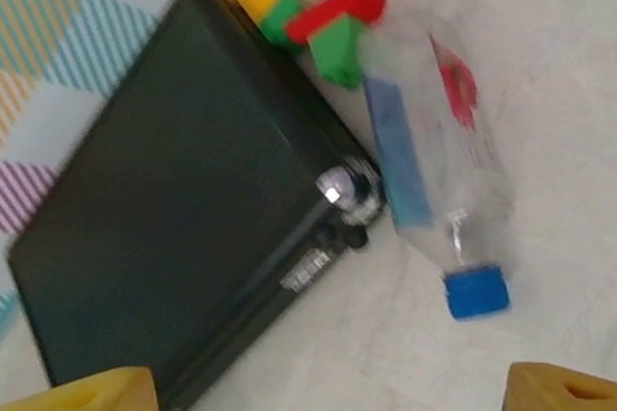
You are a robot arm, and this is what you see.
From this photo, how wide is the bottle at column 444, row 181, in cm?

5.9cm

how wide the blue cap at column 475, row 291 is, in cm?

It's about 2.9cm across.

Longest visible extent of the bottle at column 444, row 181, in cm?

Roughly 15.7cm at its longest.

